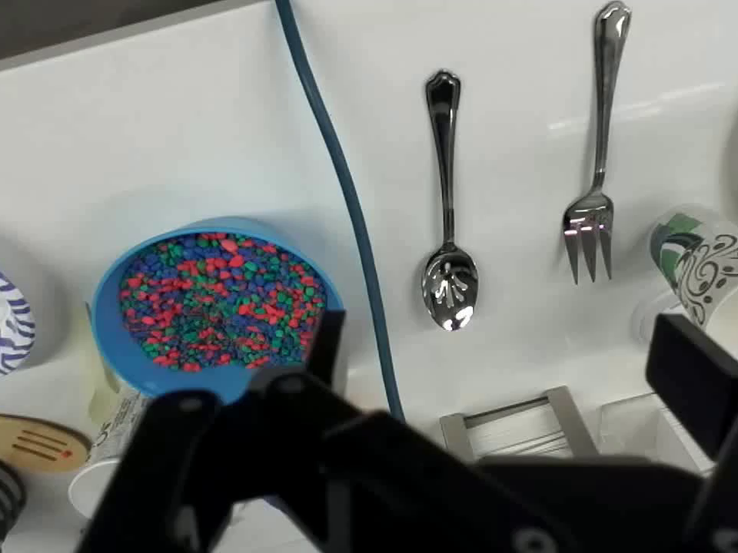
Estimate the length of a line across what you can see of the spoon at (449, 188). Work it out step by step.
Actual size ≈ 20.8 cm
Edge pixels: (449, 72), (449, 330)
Size in pixels = 330 - 72 = 258 px
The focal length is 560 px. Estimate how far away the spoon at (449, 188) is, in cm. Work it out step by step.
Distance = focal length × actual size / size in pixels = 560 × 20.8 / 258 = 45.1 cm
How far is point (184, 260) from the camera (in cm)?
38.5
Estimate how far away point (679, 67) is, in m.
0.401
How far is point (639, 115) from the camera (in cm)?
41.9
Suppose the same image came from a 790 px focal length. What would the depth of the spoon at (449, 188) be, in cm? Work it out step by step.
Distance = focal length × actual size / size in pixels = 790 × 20.8 / 258 = 63.7 cm
